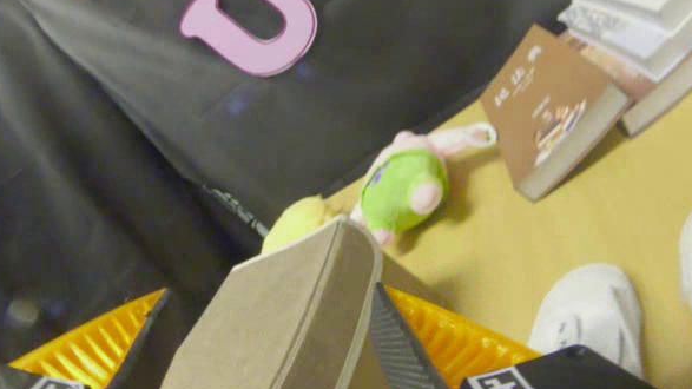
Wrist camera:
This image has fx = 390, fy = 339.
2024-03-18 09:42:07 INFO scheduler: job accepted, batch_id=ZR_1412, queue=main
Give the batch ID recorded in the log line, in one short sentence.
The batch ID is ZR_1412.

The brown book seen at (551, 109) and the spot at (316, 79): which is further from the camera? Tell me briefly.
The spot at (316, 79) is further.

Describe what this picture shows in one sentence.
A gripper with orange and black fingers is at a beige boxy object on a yellowish surface, with a pink and green toy, books and white objects nearby and a dark cloth behind.

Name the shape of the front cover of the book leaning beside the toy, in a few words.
A flat rectangle

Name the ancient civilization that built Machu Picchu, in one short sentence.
Machu Picchu was built by the Inca.

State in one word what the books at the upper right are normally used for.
Reading

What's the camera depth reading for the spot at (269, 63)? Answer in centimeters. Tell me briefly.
I'd estimate 87.5 cm.

